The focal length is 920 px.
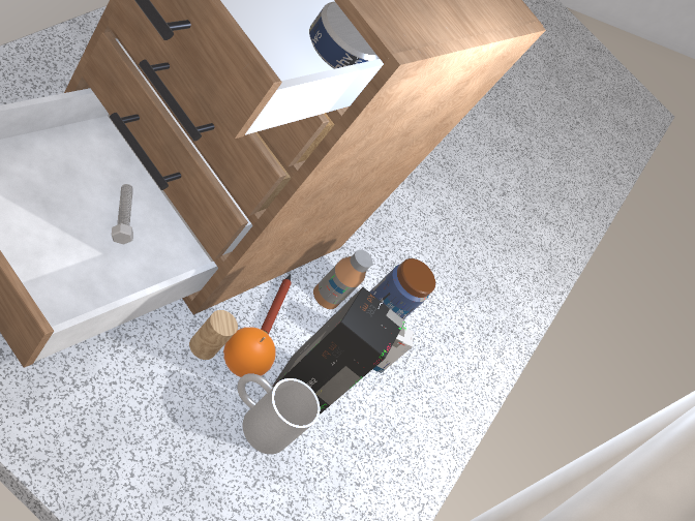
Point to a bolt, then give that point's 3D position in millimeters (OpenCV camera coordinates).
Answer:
(124,213), at (-290, -61, 1215)

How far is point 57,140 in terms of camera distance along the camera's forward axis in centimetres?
124.8

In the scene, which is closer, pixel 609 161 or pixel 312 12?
pixel 312 12

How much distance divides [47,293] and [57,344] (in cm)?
8.4

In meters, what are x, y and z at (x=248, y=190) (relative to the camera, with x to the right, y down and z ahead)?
(-0.114, -0.081, 1.073)

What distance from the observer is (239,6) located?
3.190 ft

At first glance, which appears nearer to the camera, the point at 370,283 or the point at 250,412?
the point at 250,412

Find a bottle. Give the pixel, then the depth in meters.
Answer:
[342, 279], 1.315 meters

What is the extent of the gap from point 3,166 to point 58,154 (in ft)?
0.26

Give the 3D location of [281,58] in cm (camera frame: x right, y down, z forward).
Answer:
(-6.8, -21.0, 96.2)

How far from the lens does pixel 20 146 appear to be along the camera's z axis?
1.21m

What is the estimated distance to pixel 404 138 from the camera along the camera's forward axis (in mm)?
1138

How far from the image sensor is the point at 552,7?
2.39 m

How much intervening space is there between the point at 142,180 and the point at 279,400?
0.36m

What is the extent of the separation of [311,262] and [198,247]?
7.78 inches

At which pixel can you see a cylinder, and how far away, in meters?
(213,334), 1.157 meters

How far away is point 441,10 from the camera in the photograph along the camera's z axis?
100.7cm

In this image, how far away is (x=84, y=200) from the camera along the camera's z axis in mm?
1217

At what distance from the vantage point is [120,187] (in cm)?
126.0

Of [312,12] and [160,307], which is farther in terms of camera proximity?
[160,307]

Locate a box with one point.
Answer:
(344, 347)
